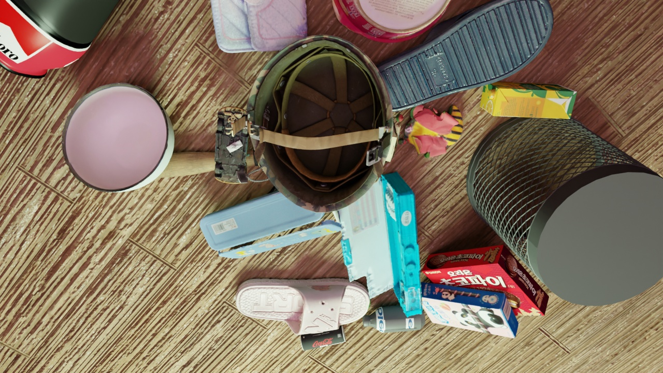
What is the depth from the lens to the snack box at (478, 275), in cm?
79.2
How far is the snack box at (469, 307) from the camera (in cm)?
80.9
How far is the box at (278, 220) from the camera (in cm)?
74.3
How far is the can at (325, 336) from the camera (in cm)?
88.2
